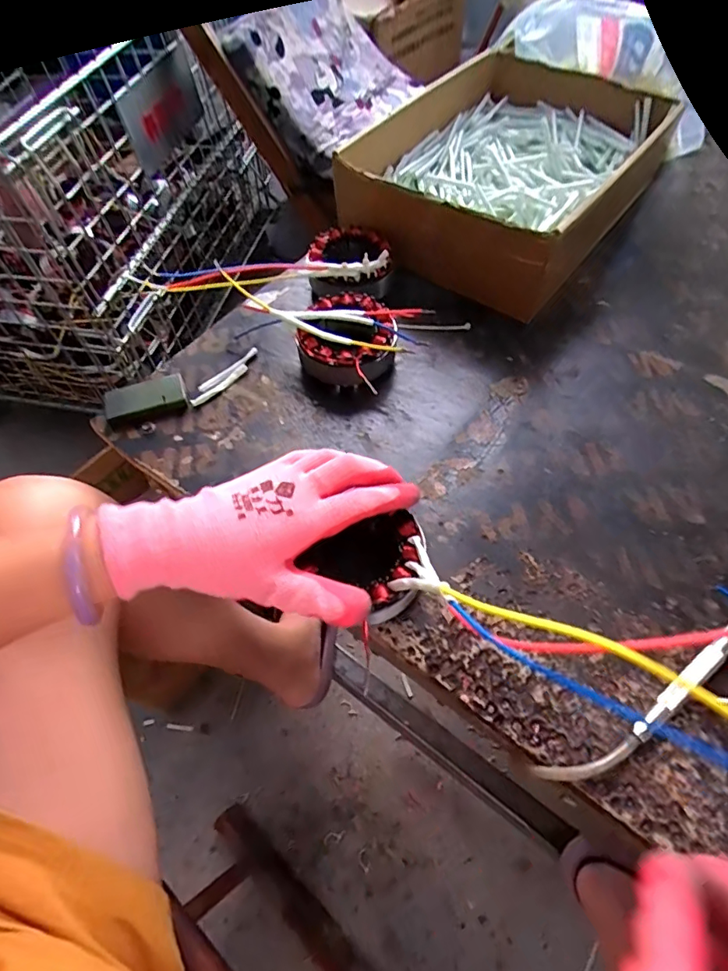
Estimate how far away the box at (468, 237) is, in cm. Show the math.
Edge pixels: (356, 137), (597, 246)
Physical span ≈ 28.9 cm
Apparent span = √((597 - 356)² + (246 - 137)²) = 265 px
Focal length ≈ 500 px
Depth = focal length × physical span / apparent span = 500 × 28.9 / 265 = 54.5 cm
